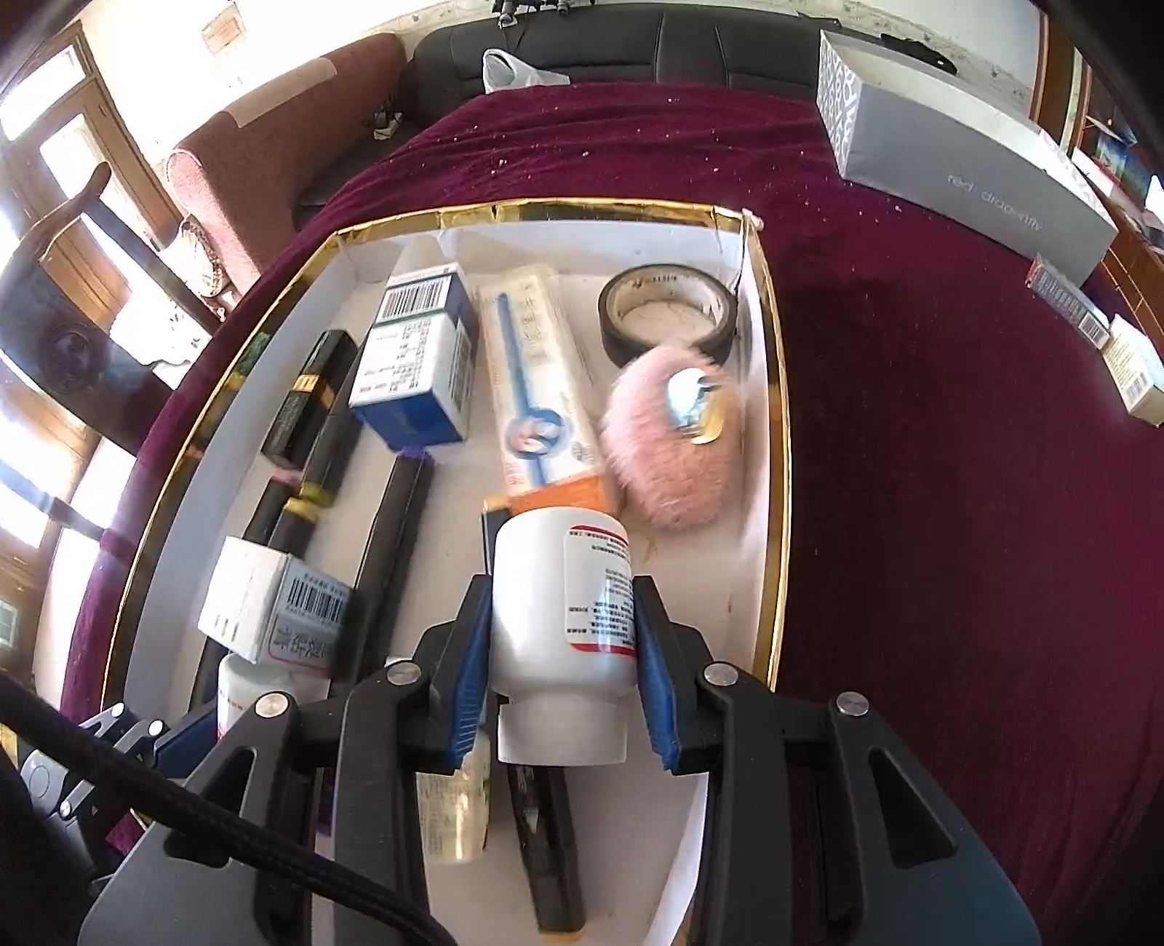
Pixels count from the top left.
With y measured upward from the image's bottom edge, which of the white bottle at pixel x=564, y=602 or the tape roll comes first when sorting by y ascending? the white bottle
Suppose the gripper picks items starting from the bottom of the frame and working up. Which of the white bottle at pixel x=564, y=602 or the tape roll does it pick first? the white bottle
